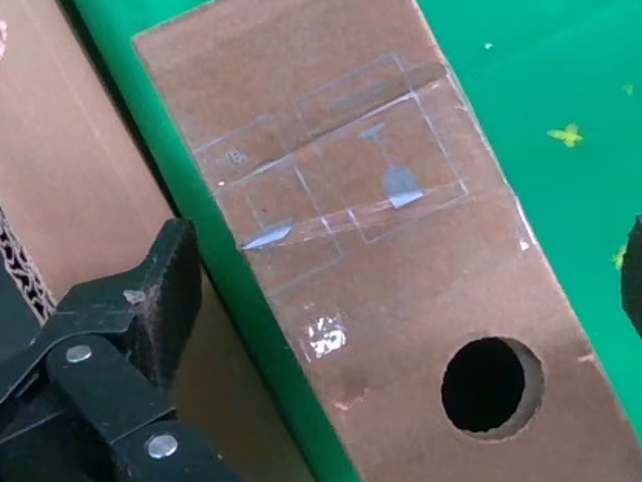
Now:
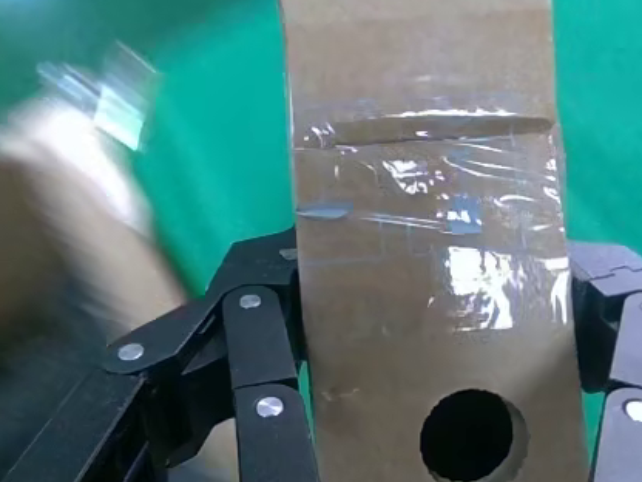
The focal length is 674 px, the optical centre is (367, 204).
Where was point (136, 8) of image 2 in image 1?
out of view
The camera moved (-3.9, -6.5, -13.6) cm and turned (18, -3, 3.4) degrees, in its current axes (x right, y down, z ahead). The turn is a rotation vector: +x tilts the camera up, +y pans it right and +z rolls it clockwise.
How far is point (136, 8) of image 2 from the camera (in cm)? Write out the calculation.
Match in image 1: out of view, so can't triangulate
Depth ≈ 55.4 cm
